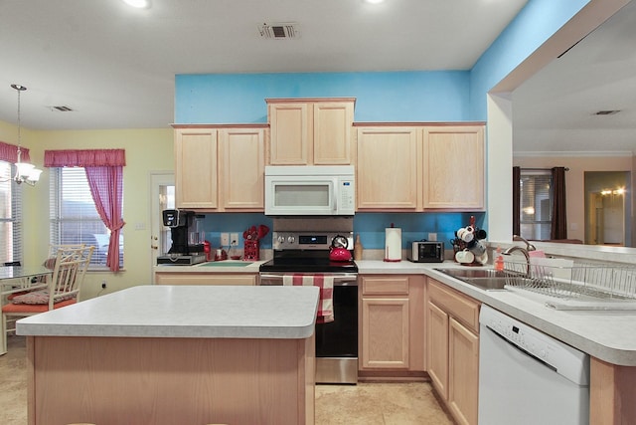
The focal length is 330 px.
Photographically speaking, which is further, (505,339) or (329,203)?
(329,203)

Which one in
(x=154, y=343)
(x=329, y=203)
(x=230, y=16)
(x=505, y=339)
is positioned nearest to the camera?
(x=154, y=343)

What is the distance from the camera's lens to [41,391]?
97 centimetres

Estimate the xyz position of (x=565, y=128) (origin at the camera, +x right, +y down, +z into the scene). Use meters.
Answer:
(3.83, -1.29, 5.08)

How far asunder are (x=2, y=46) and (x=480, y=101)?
12.7 feet

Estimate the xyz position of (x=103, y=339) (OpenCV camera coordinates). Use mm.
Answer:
(-629, 373, 964)

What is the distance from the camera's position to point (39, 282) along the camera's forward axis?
4.04 m

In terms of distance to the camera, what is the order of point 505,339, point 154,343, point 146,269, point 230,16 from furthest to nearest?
1. point 146,269
2. point 230,16
3. point 505,339
4. point 154,343

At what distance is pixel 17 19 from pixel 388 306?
10.7 feet

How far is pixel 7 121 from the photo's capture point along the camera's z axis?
4398 millimetres

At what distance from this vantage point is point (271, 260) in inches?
116

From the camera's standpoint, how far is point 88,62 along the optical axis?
2855 millimetres

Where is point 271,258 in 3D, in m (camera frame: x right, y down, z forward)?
(-0.44, 0.43, 3.11)

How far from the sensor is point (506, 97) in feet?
8.82

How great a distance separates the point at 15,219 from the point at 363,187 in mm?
5038

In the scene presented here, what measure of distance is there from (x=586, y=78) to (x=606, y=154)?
3777 millimetres

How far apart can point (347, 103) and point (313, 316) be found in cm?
216

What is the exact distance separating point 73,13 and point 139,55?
0.57 metres

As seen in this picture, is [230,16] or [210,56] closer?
[230,16]

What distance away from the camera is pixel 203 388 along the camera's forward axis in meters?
0.95

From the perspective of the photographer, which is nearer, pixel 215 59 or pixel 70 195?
pixel 215 59

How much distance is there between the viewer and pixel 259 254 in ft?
10.2

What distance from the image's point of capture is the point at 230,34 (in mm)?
2455
